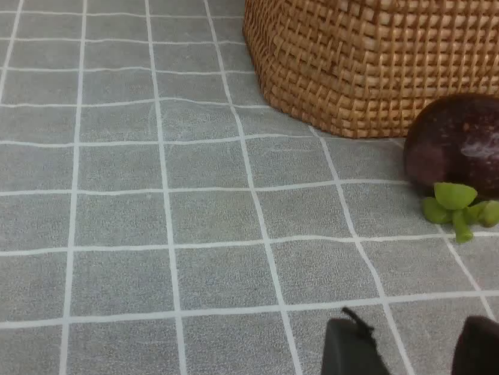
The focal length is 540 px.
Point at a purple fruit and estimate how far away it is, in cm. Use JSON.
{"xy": [469, 145], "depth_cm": 25.5}
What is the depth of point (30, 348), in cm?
21.5
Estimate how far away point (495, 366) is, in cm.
10.2
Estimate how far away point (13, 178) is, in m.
0.28
